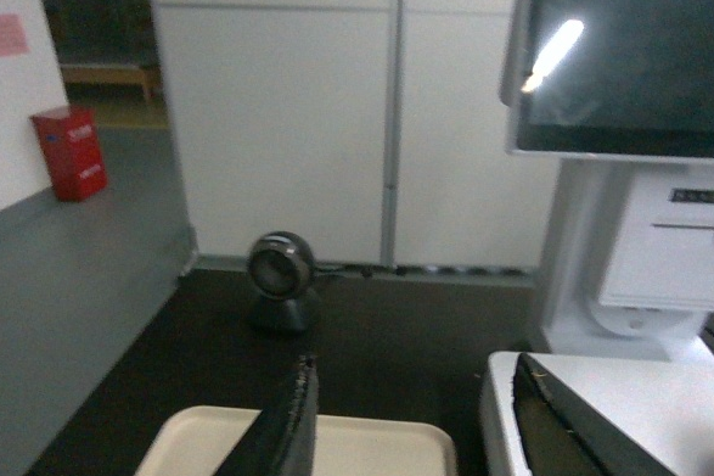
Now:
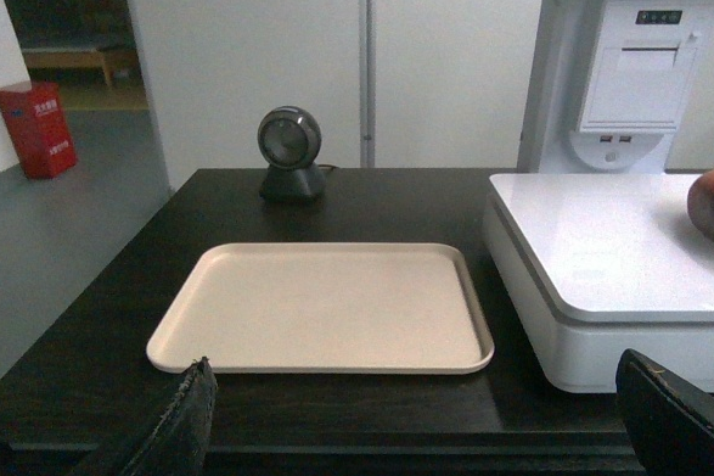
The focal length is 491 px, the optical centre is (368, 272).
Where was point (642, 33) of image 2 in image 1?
[677, 211]
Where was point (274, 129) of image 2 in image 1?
[264, 259]
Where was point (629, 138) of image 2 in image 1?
[658, 309]
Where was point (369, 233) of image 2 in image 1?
[356, 388]
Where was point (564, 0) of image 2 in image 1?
[588, 162]
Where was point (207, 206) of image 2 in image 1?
[191, 329]
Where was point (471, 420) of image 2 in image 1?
out of view
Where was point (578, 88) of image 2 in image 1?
[599, 257]
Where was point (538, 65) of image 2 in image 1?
[557, 214]
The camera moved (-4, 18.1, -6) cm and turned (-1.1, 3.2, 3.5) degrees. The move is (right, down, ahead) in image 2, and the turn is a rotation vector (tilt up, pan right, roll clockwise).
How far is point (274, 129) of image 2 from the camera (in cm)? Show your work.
Match in image 1: (264, 259)
Lens distortion: small
Corrected for the turn = (264, 259) rotated by (1.1, -3.2, -3.5) degrees = (234, 257)
Disparity in y = 257 − 129 = 128 px
Pixels from centre = 257 − 272 = -15 px
Depth = (focal length × move down − pixels from centre × move ahead) / disparity = (491 × 18.1 − (-15) × (-6)) / 128 = (8887.1 − 90) / 128 = 8797.1 / 128 = 68.7 cm
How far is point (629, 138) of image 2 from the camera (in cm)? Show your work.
Match in image 1: (658, 309)
Lens distortion: small
Corrected for the turn = (658, 309) rotated by (1.1, -3.2, -3.5) degrees = (623, 282)
Disparity in y = 282 − 138 = 144 px
Pixels from centre = 282 − 272 = 10 px
Depth = (focal length × move down − pixels from centre × move ahead) / disparity = (491 × 18.1 − 10 × (-6)) / 144 = (8887.1 − (-60)) / 144 = 8947.1 / 144 = 62.1 cm
